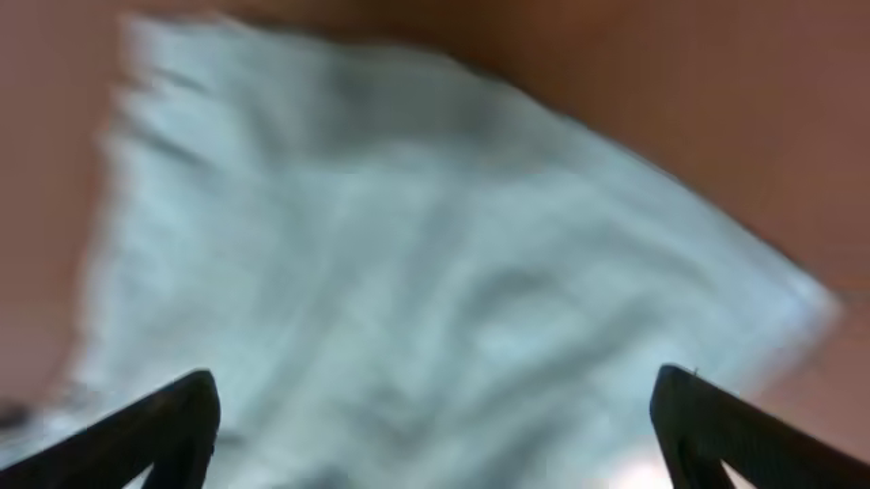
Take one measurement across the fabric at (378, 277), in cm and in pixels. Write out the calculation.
Physical size ≈ 35.2 cm
Edges: (104, 235), (808, 345)
Size in the image = √((808 - 104)² + (345 - 235)²) = 713 px
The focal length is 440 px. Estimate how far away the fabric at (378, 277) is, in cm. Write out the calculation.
Distance from the camera = focal length · physical size / size in the image = 440 · 35.2 / 713 = 21.7 cm
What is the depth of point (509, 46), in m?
0.196
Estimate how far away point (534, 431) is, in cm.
20.7
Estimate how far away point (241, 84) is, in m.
0.225
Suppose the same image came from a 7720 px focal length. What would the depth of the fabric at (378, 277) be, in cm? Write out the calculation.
Distance from the camera = focal length · physical size / size in the image = 7720 · 35.2 / 713 = 381.1 cm
